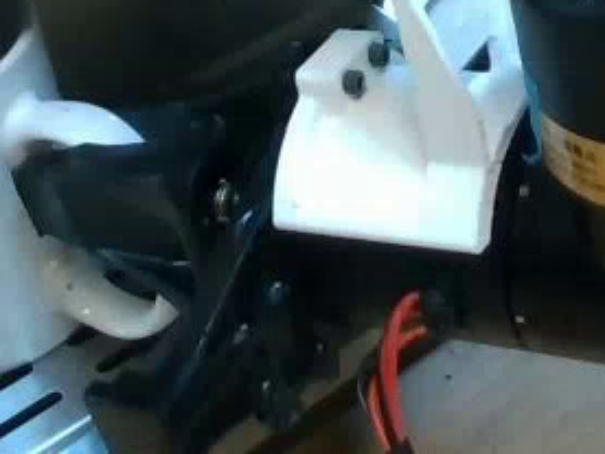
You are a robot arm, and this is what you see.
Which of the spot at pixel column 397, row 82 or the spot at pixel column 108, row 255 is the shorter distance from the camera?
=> The spot at pixel column 397, row 82
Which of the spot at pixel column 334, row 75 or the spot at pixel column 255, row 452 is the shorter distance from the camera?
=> The spot at pixel column 334, row 75
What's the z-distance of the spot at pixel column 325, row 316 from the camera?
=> 308 mm
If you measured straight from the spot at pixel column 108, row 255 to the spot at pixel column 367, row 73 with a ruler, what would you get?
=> 92 mm
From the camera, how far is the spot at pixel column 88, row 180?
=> 328 mm
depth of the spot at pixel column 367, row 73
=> 290 mm
